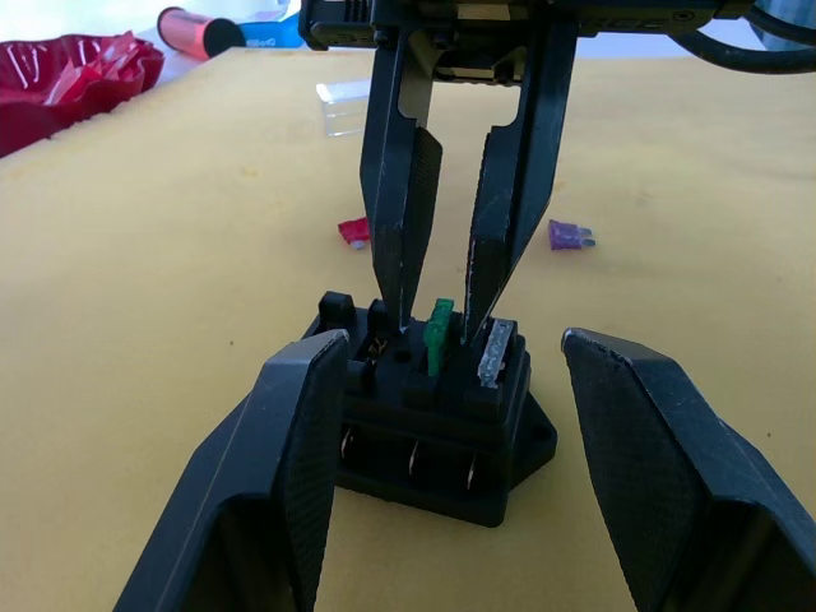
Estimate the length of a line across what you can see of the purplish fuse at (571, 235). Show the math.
Real size ~ 2.0 cm
Edge pixels: (548, 235), (592, 235)
Size in pixels = 592 - 548 = 44 px
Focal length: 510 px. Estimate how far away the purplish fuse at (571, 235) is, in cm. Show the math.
Distance from the camera = focal length * real size / size in pixels = 510 * 2.0 / 44 = 23.2 cm
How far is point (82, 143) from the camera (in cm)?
35.9
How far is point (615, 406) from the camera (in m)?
0.076
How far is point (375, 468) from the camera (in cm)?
13.1
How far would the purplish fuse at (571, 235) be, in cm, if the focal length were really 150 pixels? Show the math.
Distance from the camera = focal length * real size / size in pixels = 150 * 2.0 / 44 = 6.8 cm
